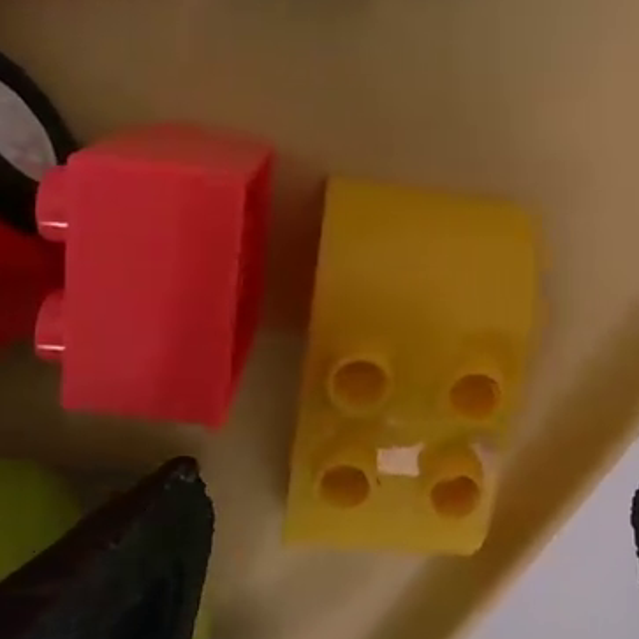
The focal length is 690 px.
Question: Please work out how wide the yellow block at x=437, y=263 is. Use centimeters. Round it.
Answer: Close to 3 cm.

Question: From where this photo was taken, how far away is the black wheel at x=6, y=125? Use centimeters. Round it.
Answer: Estimated at 9 cm.

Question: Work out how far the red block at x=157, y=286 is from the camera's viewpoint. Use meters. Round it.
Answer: 0.08 m.

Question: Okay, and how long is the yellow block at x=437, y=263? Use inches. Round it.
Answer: Roughly 2 in.

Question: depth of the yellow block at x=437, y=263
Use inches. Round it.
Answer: Maybe 4 in.

